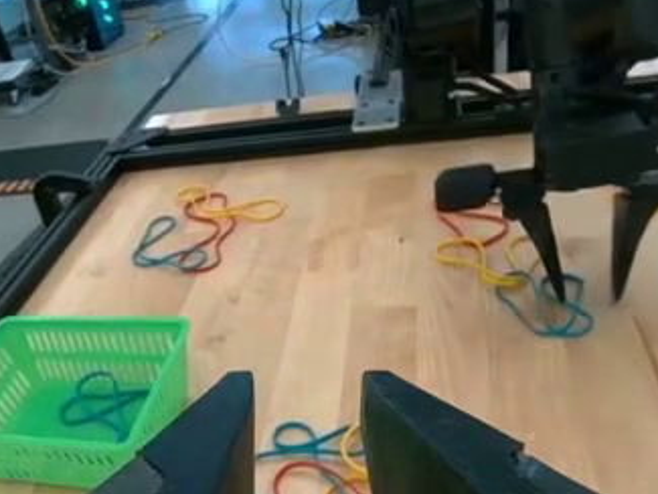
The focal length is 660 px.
side offset from the fingertips to the green basket seen at (37, 444) - 12.9 centimeters to the left
the green basket seen at (37, 444) approach depth from the gripper tips - 22.1 centimeters
